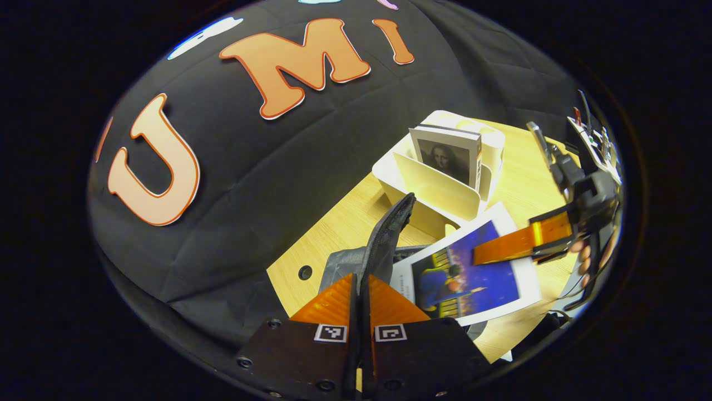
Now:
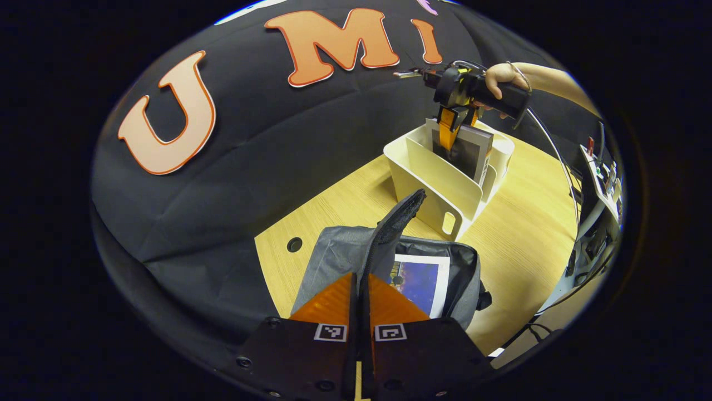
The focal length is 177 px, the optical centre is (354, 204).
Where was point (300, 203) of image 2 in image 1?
[303, 231]
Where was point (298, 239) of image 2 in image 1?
[308, 267]
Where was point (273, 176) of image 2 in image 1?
[271, 210]
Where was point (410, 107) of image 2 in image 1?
[391, 115]
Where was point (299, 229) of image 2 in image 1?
[307, 257]
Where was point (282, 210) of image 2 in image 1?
[287, 241]
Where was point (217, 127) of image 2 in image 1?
[203, 174]
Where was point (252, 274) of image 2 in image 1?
[272, 304]
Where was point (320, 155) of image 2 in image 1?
[312, 182]
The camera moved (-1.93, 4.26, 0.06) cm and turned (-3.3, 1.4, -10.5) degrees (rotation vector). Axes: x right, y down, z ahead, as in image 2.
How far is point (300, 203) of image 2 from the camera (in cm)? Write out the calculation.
In image 1: (303, 231)
Lens distortion: small
Without the rotation = (303, 231) rotated by (3.3, -1.4, 10.5) degrees = (295, 211)
Shift in y = 211 - 203 = 8 px, too small to triangulate
Estimated depth ≈ 63.1 cm
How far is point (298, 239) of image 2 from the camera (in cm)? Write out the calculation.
In image 1: (308, 267)
Lens distortion: too large to triangulate
Estimated depth ≈ 55.6 cm
